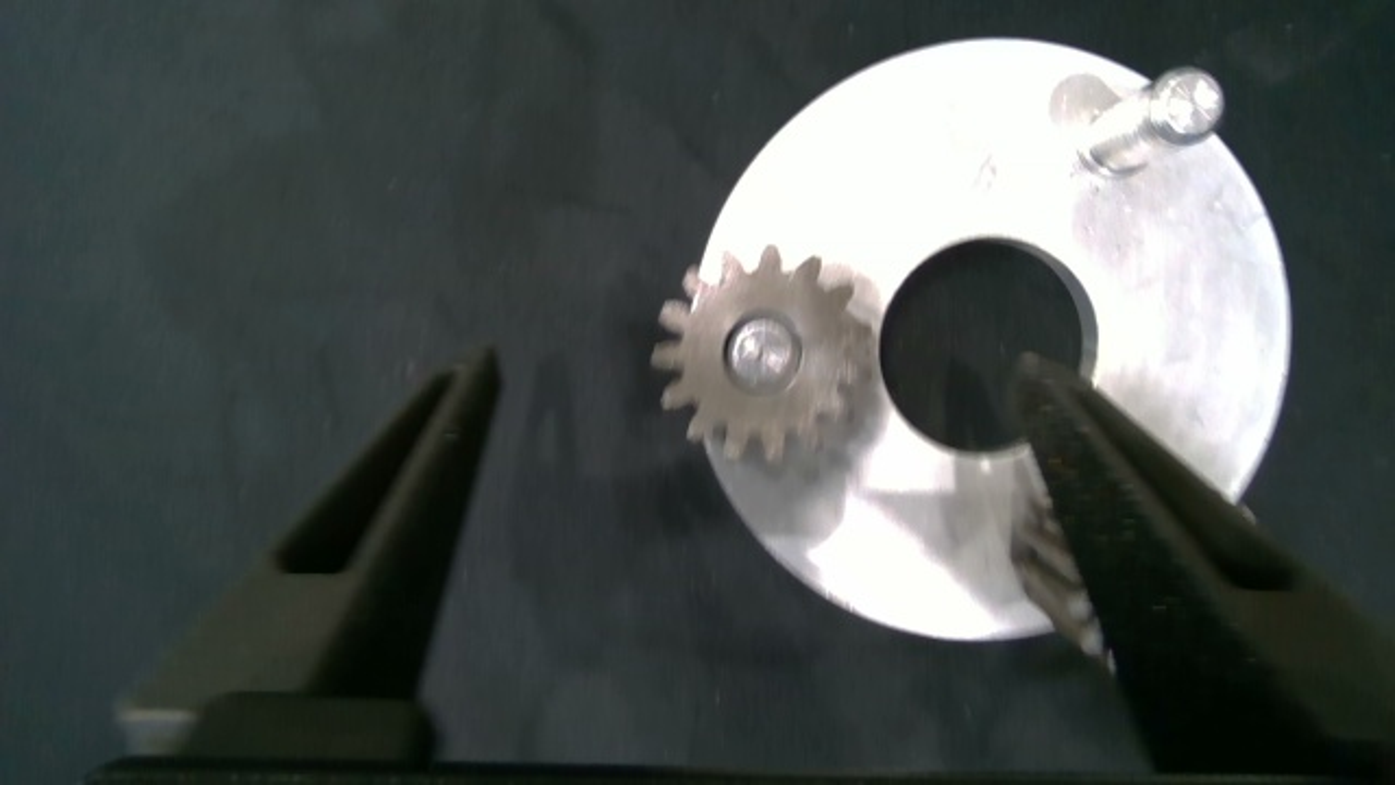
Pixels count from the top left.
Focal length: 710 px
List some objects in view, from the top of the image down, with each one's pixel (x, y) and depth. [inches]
round metal plate: [1175, 278]; 6.4 in
metal gear: [770, 354]; 6.0 in
metal gear: [1040, 554]; 6.4 in

